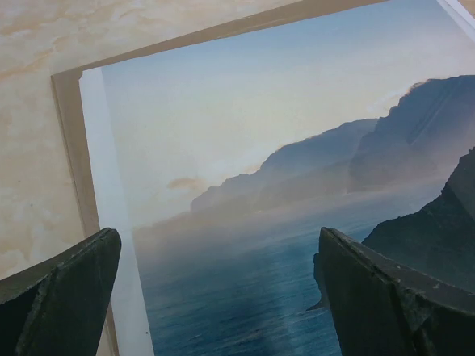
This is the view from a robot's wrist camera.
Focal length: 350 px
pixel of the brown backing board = x=68, y=137
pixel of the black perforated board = not visible
